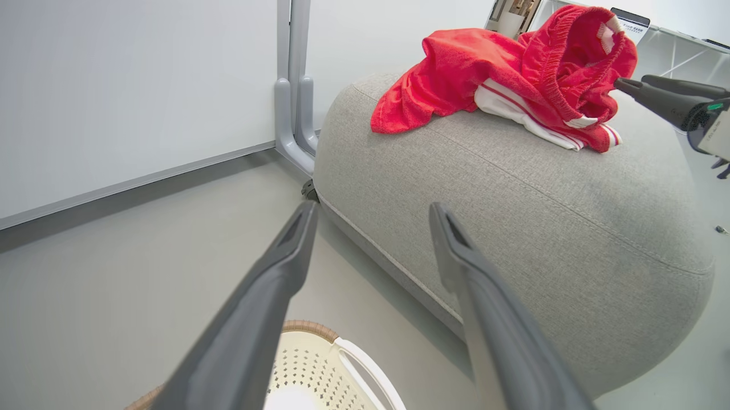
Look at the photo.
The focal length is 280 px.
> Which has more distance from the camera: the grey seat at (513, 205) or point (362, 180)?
Point (362, 180).
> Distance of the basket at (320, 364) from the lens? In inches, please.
13.3 inches.
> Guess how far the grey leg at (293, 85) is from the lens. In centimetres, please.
67.0 centimetres.
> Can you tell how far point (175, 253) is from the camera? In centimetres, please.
50.7 centimetres.
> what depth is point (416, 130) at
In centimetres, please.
37.2 centimetres.
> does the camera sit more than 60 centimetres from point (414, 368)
No.
